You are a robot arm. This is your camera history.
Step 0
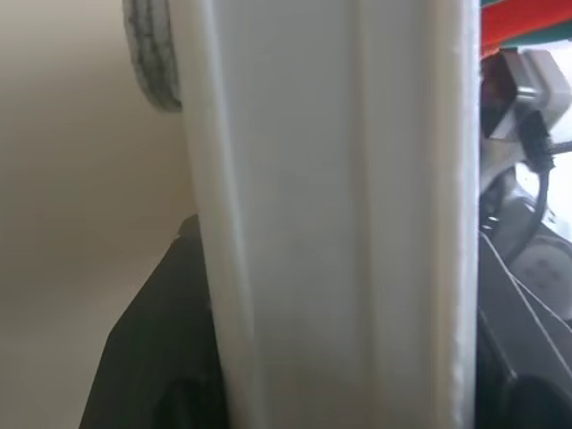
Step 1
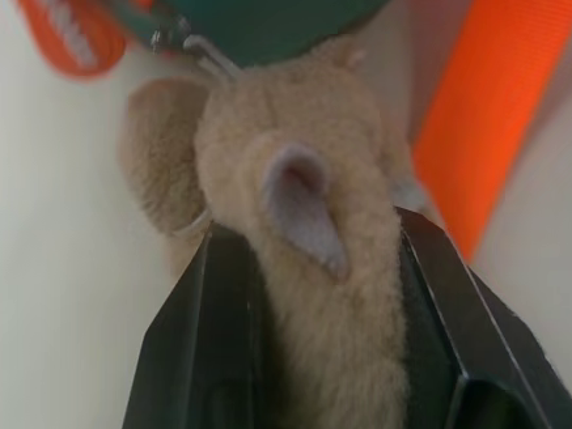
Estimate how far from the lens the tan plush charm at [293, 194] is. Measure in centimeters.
7.1 cm
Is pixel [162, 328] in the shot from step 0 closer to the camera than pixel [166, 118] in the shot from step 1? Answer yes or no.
Yes
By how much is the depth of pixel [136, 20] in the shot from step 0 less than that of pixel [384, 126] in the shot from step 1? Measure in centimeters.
3.2 cm
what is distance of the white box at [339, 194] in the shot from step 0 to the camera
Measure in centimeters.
5.7 cm
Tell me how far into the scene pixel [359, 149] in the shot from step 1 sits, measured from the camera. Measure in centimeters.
8.0 cm
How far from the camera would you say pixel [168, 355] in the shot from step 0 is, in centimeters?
5.8 cm
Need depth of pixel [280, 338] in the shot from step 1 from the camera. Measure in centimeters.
6.7 cm
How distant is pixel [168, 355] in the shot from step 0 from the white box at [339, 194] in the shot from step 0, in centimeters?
2.6 cm
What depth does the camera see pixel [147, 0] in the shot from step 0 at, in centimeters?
6.0 cm
